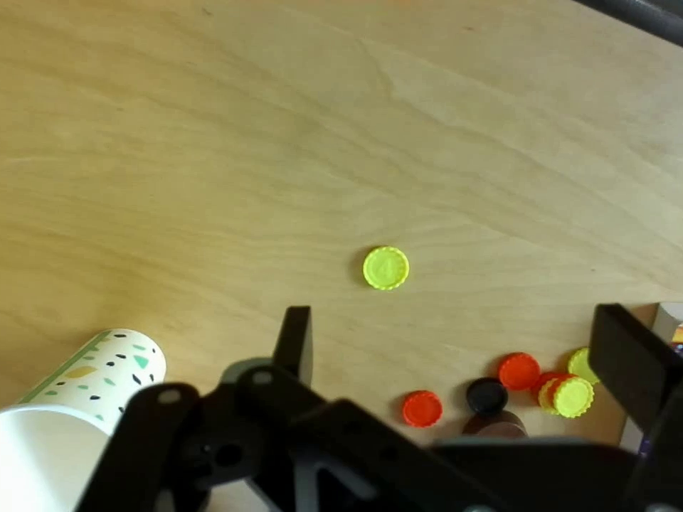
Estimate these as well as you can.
how much farther is the table at x=182, y=142 compared to the point at x=583, y=487
Measure in m. Number only. 0.252
how far away is the point at x=306, y=92 from the camera in this shot
Measure in m. Number only. 0.324
Estimate the distance between the camera and the point at x=98, y=217. Measure in m. Number only. 0.352
Does the point at x=531, y=175 appear closer to the camera than the point at x=425, y=429 in this picture? Yes or no? Yes
Could you estimate how far the point at x=192, y=244 is from the camera, in m? Number only. 0.359
What is the direct line distance between the point at x=98, y=217 and the table at x=182, y=142, in m? Number only. 0.078
If I'm looking through this camera, how far away is the point at x=122, y=345, in m? Number only. 0.358
What is the direct line distance between the point at x=192, y=244 and the point at x=425, y=429, in m? Number only. 0.229
